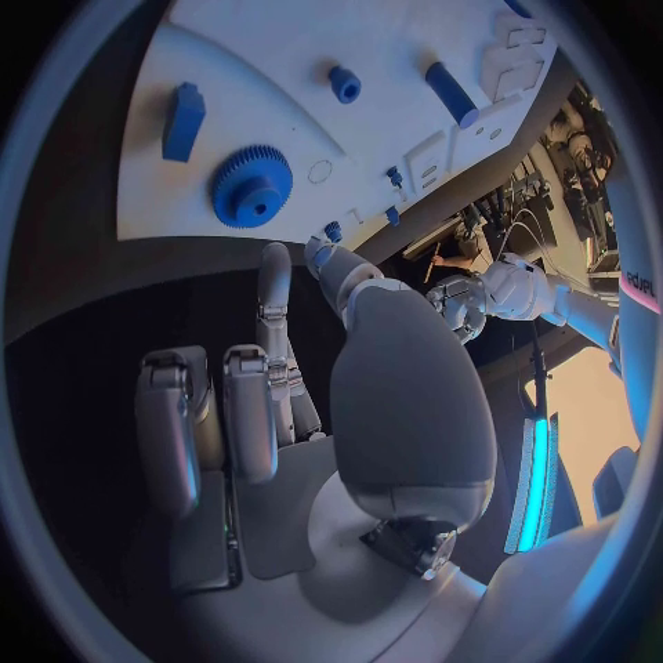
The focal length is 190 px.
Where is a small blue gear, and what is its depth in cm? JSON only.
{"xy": [254, 183], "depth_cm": 10.3}
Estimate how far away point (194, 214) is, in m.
0.118
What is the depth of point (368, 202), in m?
0.242
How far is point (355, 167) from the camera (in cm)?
16.2
